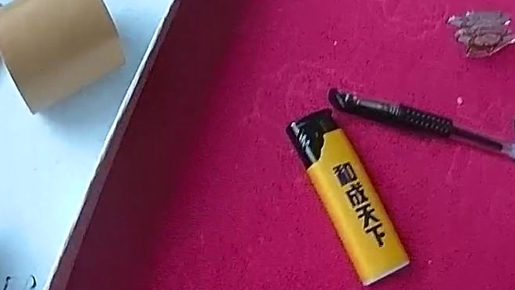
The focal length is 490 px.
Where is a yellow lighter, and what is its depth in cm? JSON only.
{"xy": [349, 201], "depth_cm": 20.4}
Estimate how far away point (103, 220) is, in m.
0.210
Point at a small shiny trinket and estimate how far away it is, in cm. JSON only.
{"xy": [483, 32], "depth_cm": 22.8}
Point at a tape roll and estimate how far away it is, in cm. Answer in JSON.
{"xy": [55, 40], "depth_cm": 18.4}
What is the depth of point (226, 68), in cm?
23.5
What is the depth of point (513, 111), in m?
0.238
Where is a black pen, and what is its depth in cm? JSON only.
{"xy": [414, 120], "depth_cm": 22.2}
